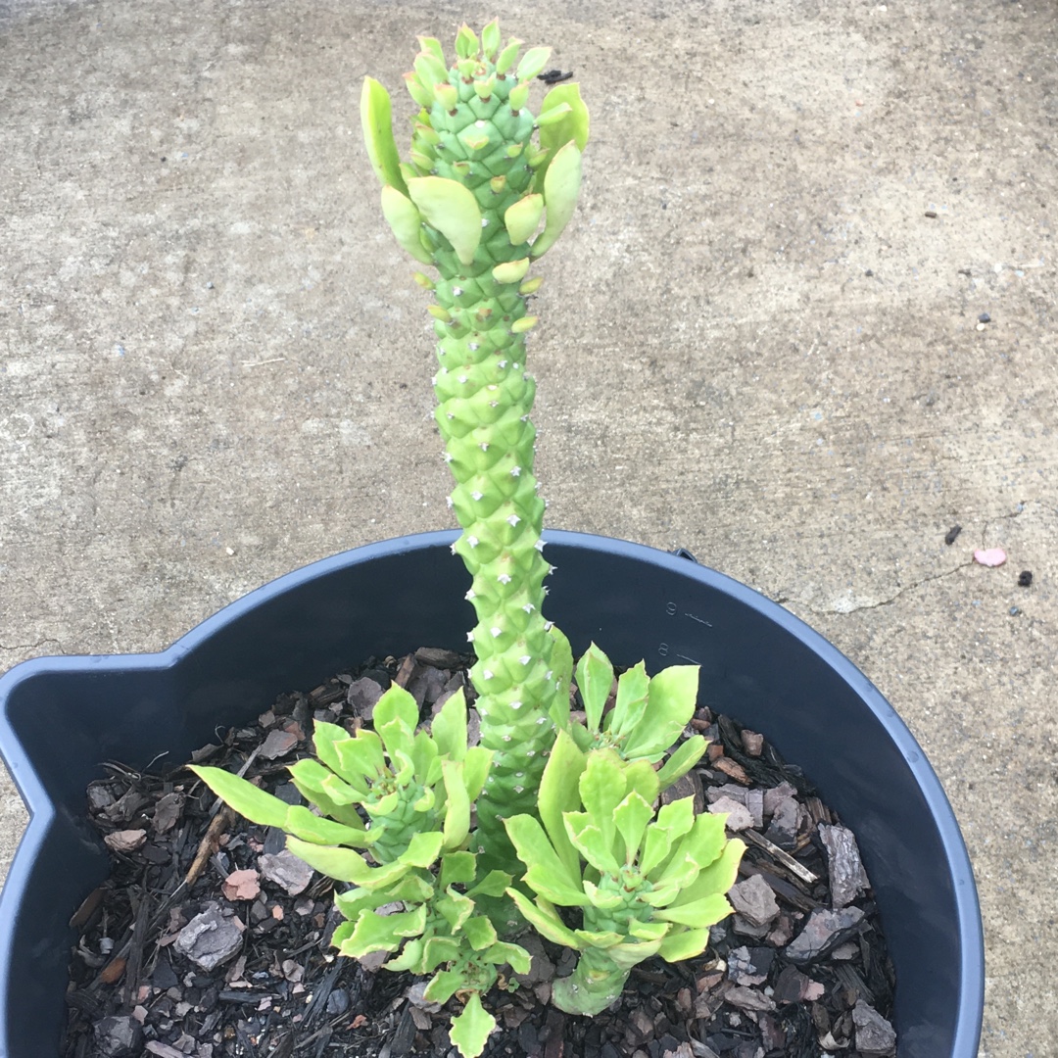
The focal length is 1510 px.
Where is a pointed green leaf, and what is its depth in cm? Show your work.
Pixel: (562, 796)
Opposite edges: (566, 699), (568, 875)
Apparent span = sqrt((568 - 566)^2 + (875 - 699)^2) = 176 px
True span: about 5.2 cm
Distance = focal length * true span / apparent span = 1510 * 5.2 / 176 = 44.6 cm
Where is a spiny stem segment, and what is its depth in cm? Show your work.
Pixel: (481, 364)
Opposite edges: (462, 27), (513, 865)
Apparent span = sqrt((513 - 462)^2 + (865 - 27)^2) = 840 px
True span: about 22.0 cm
Distance = focal length * true span / apparent span = 1510 * 22.0 / 840 = 39.5 cm
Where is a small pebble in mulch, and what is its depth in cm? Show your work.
Pixel: (211, 937)
Opposite edges: (181, 954), (240, 922)
Apparent span = sqrt((240 - 181)^2 + (954 - 922)^2) = 67 px
True span: about 2.4 cm
Distance = focal length * true span / apparent span = 1510 * 2.4 / 67 = 54.1 cm
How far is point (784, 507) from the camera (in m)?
0.815
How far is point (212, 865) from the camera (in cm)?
56.7
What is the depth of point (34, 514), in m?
0.816
